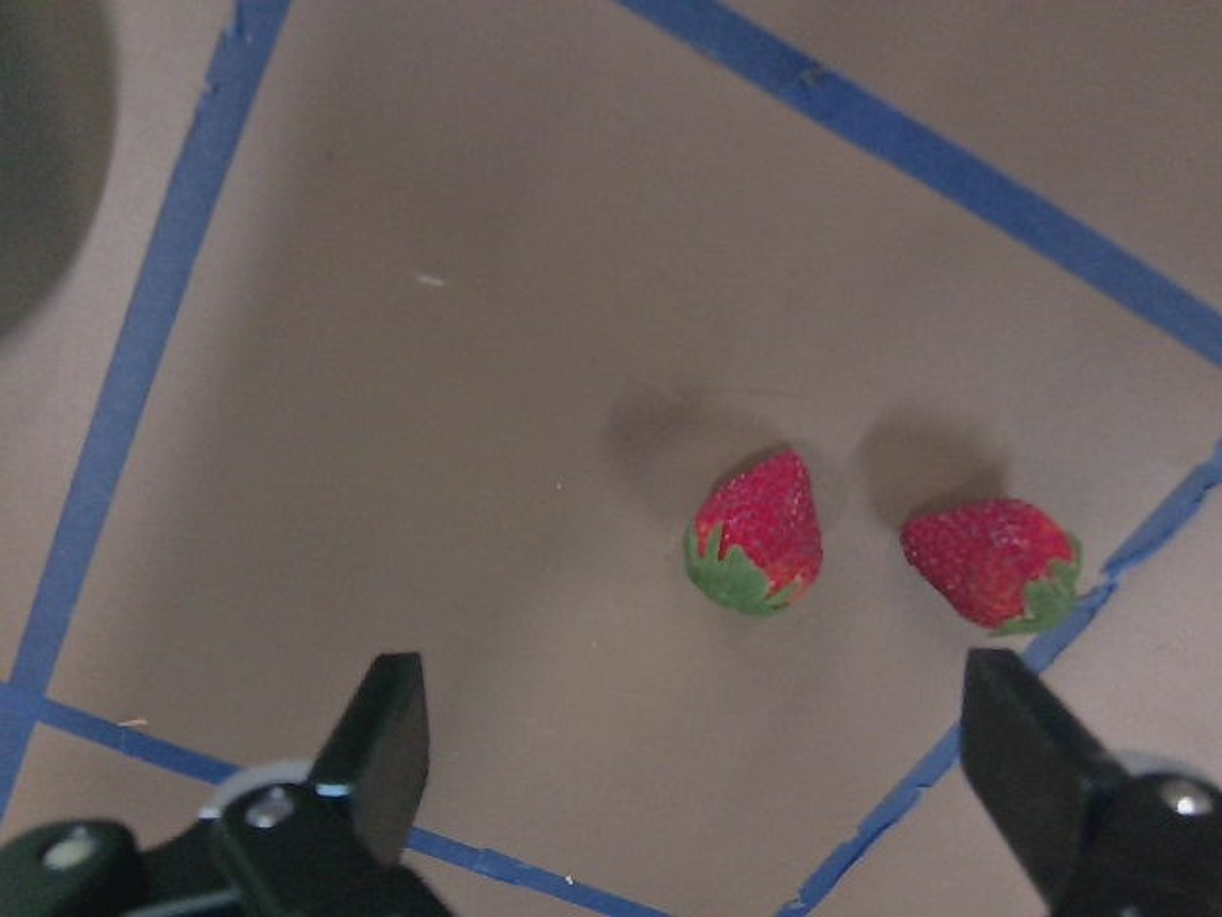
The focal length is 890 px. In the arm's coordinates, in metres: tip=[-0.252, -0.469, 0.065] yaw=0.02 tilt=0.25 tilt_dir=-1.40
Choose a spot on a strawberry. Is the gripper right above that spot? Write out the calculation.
Strawberry: pixel (753, 535)
Spot straight below the gripper: (667, 497)
Offset right in the picture: about 0.017 m
Offset up in the picture: about 0.004 m
Picture right, in the arm's axes = (cos(yaw), sin(yaw)) = (cos(0.02), sin(0.02)) = (1.000, 0.020)
Picture up, in the arm's axes = (-sin(yaw), cos(yaw)) = (-0.020, 1.000)
Move = offset right * picture right + offset up * picture up = 0.017 * (1.000, 0.020) + 0.004 * (-0.020, 1.000) = (0.017, 0.004) m
Target = tip + move = (-0.252, -0.469) + (0.017, 0.004) = (-0.235, -0.465) m
Length of the move = sqrt(0.017^2 + 0.004^2) = 0.017 m
Lined up (within 0.02 m)? 0.017 < 0.02, so yes
